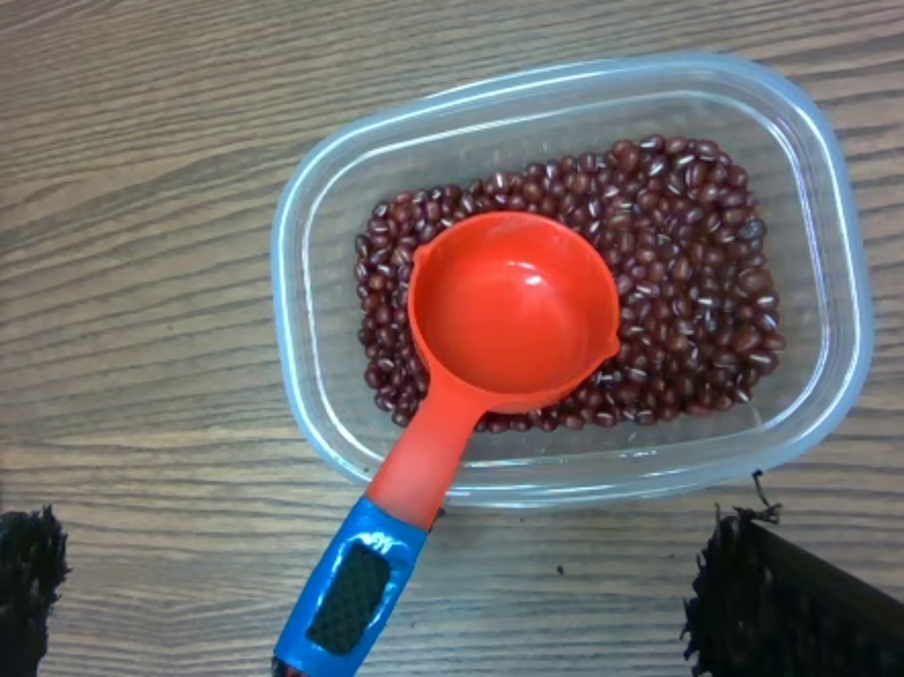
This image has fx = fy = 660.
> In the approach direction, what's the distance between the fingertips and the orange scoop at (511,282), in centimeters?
approximately 13.0 cm
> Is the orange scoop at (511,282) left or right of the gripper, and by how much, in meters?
0.040 m to the right
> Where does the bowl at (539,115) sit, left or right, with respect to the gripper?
right
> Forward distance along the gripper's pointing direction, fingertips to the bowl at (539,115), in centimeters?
approximately 12.7 cm
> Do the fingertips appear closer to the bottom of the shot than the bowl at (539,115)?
yes
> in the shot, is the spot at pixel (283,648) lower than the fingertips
yes
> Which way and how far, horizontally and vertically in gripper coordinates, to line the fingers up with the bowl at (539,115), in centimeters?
4.4 cm to the right; 4.2 cm up
